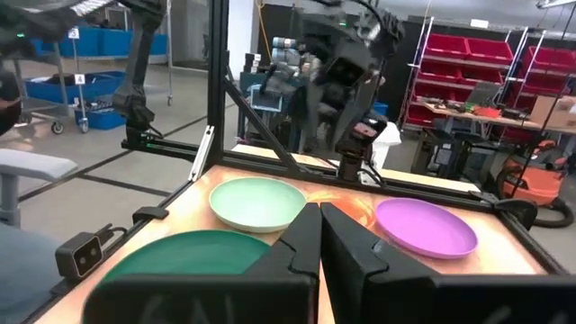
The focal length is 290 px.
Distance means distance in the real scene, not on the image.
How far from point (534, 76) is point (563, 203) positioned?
158.1 centimetres

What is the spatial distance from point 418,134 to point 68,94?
3960mm

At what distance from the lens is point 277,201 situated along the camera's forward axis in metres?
0.63

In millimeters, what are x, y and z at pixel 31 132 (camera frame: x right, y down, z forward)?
(-2551, -308, 2862)

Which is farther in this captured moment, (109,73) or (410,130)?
(410,130)

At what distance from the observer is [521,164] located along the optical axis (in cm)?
252.9

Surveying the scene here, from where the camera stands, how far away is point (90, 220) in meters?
1.77

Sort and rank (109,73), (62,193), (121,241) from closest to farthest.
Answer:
(121,241) → (62,193) → (109,73)

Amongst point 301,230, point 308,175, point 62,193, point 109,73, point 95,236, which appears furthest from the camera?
point 109,73

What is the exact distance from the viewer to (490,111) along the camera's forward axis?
2.71m

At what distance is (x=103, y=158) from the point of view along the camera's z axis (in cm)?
253.2

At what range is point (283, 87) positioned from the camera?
391 mm

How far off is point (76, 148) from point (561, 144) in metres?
4.51

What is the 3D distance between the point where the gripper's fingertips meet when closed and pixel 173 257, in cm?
37.6

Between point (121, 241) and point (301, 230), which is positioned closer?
point (301, 230)

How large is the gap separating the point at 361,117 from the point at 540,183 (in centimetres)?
295.6

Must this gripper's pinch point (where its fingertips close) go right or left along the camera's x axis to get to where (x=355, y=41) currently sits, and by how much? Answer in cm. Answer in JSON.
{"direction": "right", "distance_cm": 7.4}

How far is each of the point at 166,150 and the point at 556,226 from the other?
3.04 metres

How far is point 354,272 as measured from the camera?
66 mm

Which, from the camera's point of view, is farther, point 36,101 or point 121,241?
point 36,101

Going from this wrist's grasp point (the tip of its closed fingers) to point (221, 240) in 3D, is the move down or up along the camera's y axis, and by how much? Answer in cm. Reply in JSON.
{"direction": "down", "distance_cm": 10.1}

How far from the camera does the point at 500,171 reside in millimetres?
2672

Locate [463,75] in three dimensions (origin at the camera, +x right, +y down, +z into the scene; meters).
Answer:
(2.144, -1.088, 3.550)

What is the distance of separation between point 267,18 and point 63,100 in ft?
8.53

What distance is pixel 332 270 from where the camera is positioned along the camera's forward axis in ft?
0.28

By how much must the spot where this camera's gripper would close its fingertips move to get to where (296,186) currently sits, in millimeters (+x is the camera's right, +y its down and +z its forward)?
(7, 37, 602)

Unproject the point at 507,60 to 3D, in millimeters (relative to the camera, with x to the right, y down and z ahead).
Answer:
(2554, -1208, 3384)
